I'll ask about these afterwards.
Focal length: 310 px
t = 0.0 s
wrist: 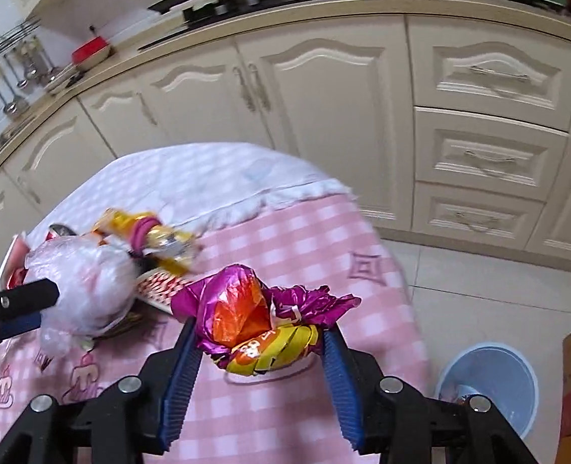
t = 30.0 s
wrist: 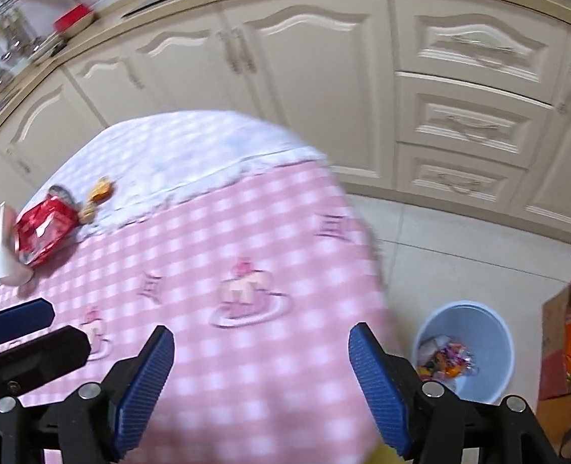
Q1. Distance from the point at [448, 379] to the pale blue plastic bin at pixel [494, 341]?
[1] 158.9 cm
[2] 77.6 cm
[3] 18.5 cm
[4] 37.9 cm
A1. 3

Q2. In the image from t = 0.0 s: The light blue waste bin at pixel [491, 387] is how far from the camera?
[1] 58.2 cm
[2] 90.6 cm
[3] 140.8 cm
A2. 1

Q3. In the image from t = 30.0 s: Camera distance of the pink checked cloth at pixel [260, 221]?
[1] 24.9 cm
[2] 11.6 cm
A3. 1

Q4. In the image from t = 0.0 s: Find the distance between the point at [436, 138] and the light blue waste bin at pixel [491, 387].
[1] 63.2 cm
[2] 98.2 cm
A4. 1

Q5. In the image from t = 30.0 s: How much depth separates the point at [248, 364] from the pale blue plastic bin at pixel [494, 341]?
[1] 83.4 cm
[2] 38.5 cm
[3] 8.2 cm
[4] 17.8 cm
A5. 2

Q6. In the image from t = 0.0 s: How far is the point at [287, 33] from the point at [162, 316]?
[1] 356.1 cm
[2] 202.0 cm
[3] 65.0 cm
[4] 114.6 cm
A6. 3

